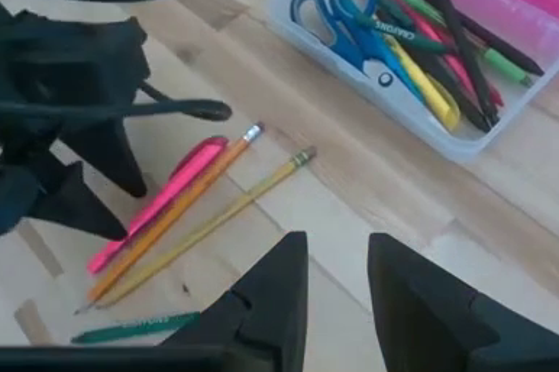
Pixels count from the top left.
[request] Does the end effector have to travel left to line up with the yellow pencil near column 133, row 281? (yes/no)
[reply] yes
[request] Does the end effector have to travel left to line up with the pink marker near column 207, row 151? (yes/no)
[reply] yes
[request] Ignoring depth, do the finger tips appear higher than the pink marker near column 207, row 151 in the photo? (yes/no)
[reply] no
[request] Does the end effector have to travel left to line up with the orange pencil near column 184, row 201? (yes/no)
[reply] yes
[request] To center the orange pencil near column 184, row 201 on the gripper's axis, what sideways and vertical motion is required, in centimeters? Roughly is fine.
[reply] 9 left; 9 down
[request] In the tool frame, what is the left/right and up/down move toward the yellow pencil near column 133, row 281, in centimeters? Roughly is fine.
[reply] 12 left; 13 down
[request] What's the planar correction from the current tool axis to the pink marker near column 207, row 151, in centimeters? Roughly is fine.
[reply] 8 left; 6 down
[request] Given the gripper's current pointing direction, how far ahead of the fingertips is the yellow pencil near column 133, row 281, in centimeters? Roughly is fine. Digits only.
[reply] 19
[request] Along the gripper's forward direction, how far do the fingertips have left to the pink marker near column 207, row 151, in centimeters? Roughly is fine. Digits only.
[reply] 25
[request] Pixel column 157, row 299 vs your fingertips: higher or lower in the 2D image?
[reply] lower
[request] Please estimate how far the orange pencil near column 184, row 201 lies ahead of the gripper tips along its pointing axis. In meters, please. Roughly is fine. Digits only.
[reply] 0.23
